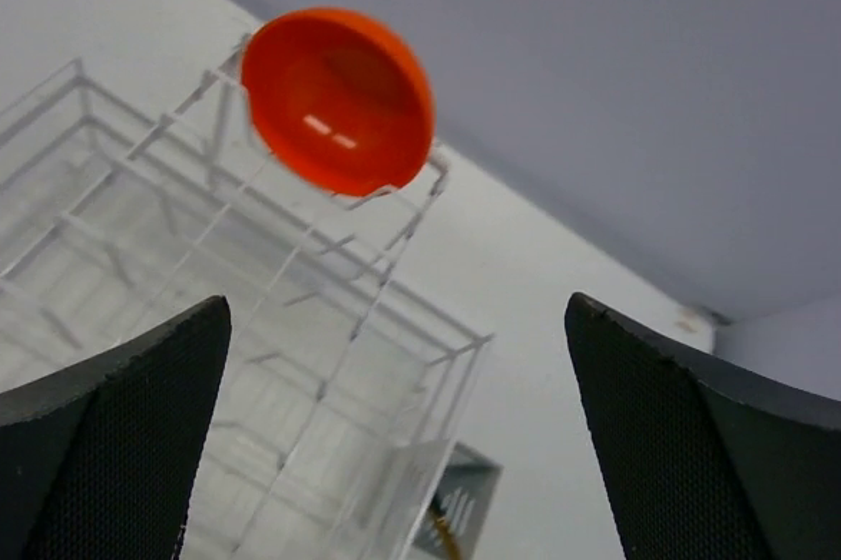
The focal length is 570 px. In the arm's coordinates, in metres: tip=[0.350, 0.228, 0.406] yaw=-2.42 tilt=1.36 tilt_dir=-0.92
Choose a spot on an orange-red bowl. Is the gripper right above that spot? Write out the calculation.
Orange-red bowl: pixel (338, 88)
Where the gripper would land: (251, 440)
Offset right in the picture: about 0.003 m
Offset up in the picture: about 0.165 m
Picture right, in the arm's axes = (cos(yaw), sin(yaw)) = (cos(-2.42), sin(-2.42)) = (-0.751, -0.661)
Picture up, in the arm's axes = (-sin(yaw), cos(yaw)) = (0.661, -0.751)
Move = offset right * picture right + offset up * picture up = 0.003 * (-0.751, -0.661) + 0.165 * (0.661, -0.751) = (0.107, -0.126) m
New position = tip + move = (0.350, 0.228) + (0.107, -0.126) = (0.457, 0.102) m
Length of the move = sqrt(0.107^2 + (-0.126)^2) = 0.165 m
Lined up (within 0.02 m)? 0.165 >= 0.02, so no
